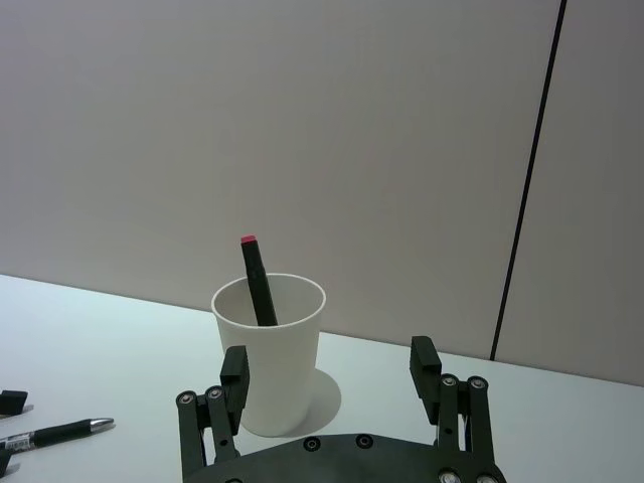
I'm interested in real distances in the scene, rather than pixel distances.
distance from pixel 40,392 to pixel 307,433:
25.4 cm
pixel 582,187 depth:
33.6 cm
closest to lens, pixel 40,392 or pixel 184,267:
pixel 40,392
more distant: pixel 383,309 or pixel 108,406:
pixel 383,309
depth at pixel 412,466:
10.0 cm
depth reading for pixel 307,433:
32.7 cm
